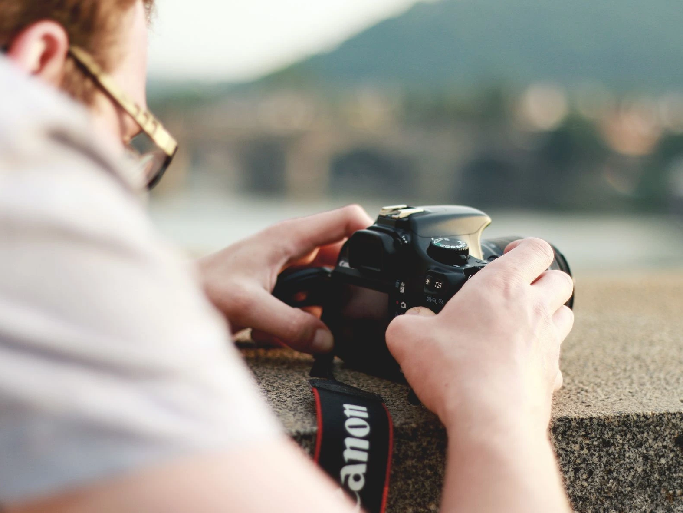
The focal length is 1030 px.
Input: How far does the sunglasses located at (151, 128) lie from the point of view of this shot?
Output: 759 mm
